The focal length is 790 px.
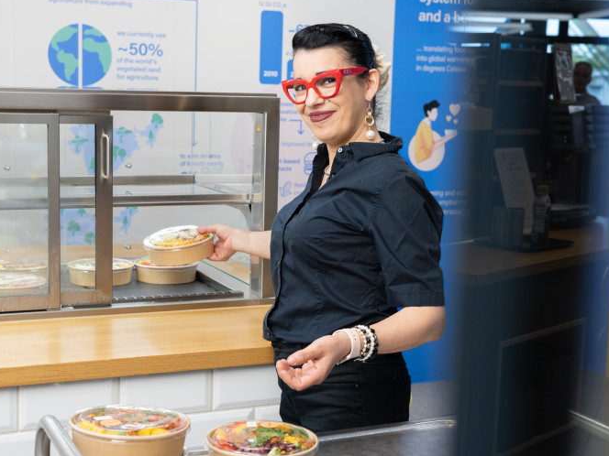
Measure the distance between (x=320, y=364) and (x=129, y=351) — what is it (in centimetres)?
108

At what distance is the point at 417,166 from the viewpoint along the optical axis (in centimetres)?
369

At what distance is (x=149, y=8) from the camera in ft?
10.2

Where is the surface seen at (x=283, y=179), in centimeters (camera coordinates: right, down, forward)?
(-9, -21, 340)

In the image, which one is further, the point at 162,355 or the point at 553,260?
the point at 162,355

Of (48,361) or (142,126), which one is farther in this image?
(142,126)

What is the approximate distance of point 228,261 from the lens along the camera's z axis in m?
2.92

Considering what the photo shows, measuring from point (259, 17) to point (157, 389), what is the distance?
5.64 ft

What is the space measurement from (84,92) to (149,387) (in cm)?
93

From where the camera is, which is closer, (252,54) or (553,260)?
(553,260)

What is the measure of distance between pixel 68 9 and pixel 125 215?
84 centimetres

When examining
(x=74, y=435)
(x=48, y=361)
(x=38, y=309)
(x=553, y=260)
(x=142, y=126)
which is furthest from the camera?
(x=142, y=126)

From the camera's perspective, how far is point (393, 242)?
62.8 inches

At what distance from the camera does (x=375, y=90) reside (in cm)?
180

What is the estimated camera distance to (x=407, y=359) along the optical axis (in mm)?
3698

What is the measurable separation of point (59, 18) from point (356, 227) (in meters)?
1.84

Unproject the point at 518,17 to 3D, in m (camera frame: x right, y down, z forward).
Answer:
(0.10, -0.10, 0.38)

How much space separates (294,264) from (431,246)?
0.35 m

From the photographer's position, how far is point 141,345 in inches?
90.5

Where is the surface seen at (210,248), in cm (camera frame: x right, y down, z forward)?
(-29, 6, 244)

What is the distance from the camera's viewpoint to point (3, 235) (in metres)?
2.38

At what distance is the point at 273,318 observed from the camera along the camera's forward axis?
1.86m

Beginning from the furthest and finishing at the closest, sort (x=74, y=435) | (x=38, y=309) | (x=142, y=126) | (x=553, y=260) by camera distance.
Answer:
(x=142, y=126) → (x=38, y=309) → (x=74, y=435) → (x=553, y=260)
